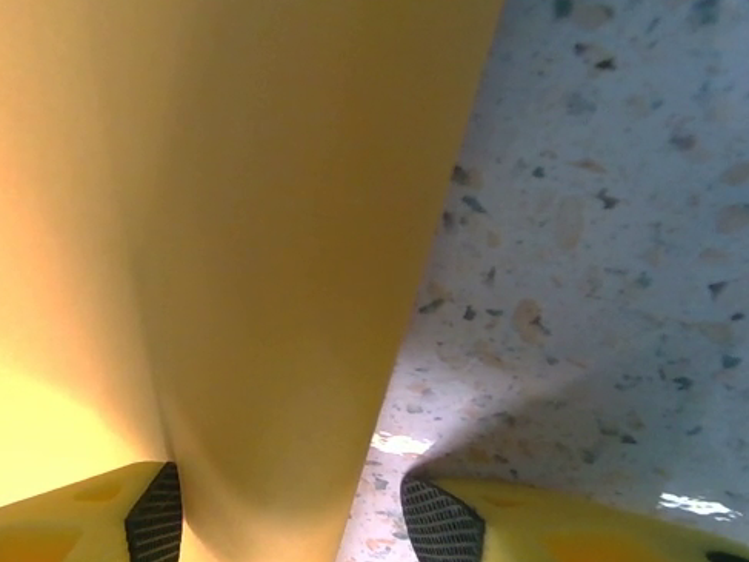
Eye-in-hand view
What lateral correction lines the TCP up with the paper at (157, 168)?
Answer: left 18 millimeters
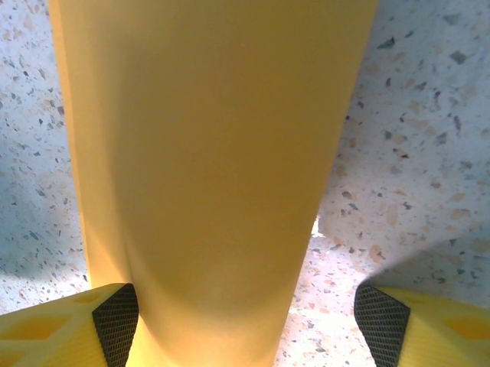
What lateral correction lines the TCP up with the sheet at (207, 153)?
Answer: left 12 millimeters
